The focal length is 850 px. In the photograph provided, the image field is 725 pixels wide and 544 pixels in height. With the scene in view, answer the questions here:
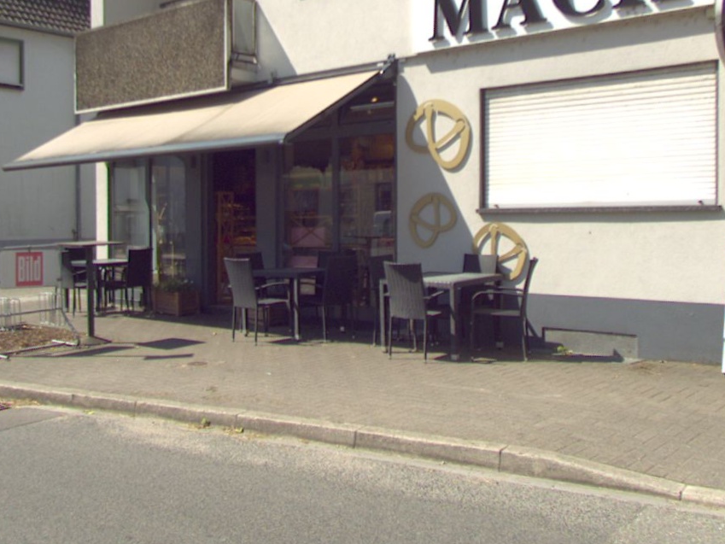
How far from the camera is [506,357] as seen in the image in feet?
28.5

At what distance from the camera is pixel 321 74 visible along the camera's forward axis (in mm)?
10573

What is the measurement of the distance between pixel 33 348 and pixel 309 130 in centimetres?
395

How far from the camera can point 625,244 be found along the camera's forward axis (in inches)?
329

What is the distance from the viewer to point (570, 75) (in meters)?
8.62

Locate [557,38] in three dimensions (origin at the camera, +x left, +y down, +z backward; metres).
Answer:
(-1.96, -2.29, -8.64)

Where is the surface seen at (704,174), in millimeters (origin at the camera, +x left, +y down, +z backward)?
(-3081, -865, -7946)

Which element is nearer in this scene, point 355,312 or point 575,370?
point 575,370

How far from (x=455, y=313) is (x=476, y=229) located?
1007 millimetres

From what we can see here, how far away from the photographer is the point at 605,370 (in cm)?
788

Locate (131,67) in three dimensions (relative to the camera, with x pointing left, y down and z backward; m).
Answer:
(3.36, -2.89, -12.05)

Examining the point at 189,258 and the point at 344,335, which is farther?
the point at 189,258

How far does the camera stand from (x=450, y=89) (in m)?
9.44

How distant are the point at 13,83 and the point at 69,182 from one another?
10.5ft

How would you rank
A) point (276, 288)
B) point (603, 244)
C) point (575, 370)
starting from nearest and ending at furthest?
1. point (575, 370)
2. point (603, 244)
3. point (276, 288)

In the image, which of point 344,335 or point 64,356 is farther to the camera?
point 344,335

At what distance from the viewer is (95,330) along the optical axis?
1103 centimetres

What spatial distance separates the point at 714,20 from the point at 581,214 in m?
2.08

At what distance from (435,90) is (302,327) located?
2996 millimetres

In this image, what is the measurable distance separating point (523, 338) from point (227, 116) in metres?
4.52

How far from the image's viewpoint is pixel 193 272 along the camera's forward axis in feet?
40.3

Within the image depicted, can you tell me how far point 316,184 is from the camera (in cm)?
1105

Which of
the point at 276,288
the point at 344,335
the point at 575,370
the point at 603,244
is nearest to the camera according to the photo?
the point at 575,370
